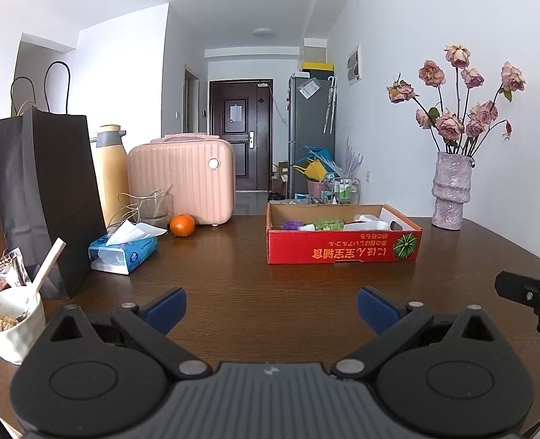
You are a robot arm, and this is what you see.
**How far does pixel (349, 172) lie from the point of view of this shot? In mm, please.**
2593 mm

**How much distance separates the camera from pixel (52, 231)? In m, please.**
0.334 m

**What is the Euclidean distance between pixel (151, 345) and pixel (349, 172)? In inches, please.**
106.5 in

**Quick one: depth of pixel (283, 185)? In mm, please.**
4315 mm

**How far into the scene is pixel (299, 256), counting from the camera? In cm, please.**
51.9 cm

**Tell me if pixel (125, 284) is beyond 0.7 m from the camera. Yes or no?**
No

